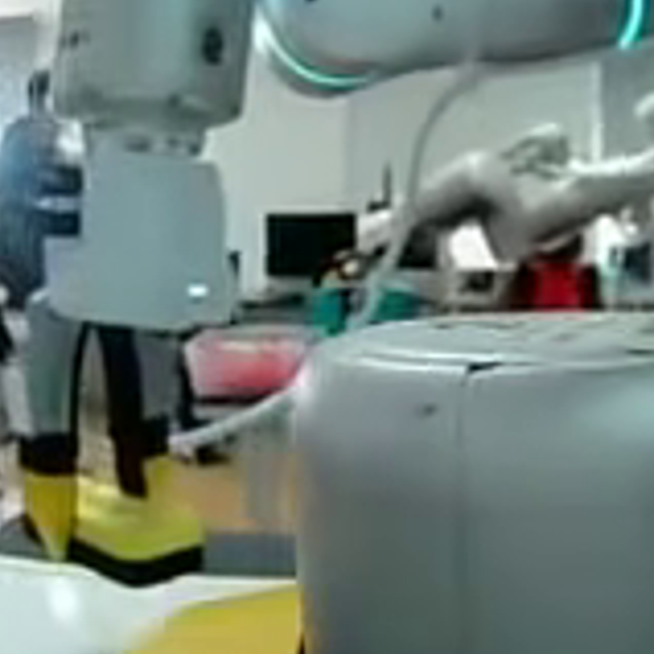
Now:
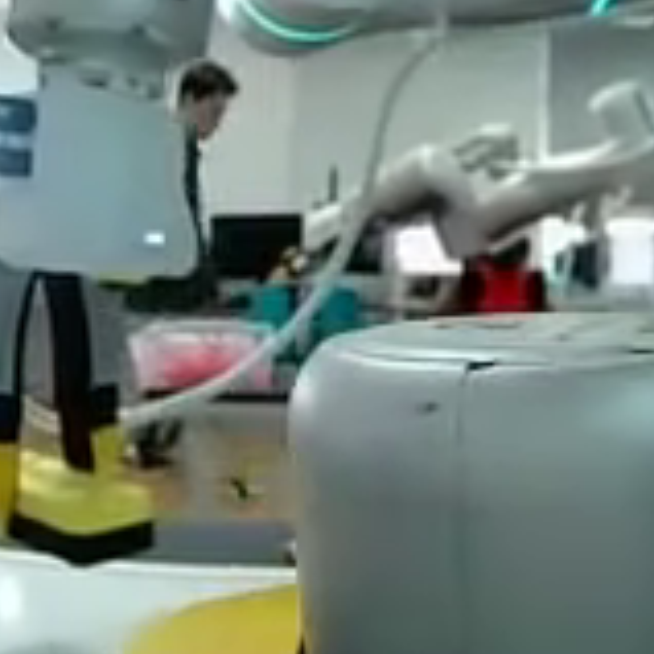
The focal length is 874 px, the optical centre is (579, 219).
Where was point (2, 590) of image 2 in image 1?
[59, 603]
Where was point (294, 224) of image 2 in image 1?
[348, 225]
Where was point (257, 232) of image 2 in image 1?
[311, 232]
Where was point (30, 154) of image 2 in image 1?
[78, 214]
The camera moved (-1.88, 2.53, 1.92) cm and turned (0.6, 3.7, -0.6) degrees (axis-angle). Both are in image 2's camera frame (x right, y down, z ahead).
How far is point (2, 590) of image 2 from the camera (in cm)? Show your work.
In image 1: (59, 603)
Lens distortion: too large to triangulate
Depth by eye ≈ 39.4 cm
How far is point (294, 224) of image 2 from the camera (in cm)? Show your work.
In image 1: (348, 225)
Lens distortion: too large to triangulate
Depth by eye ≈ 443.2 cm
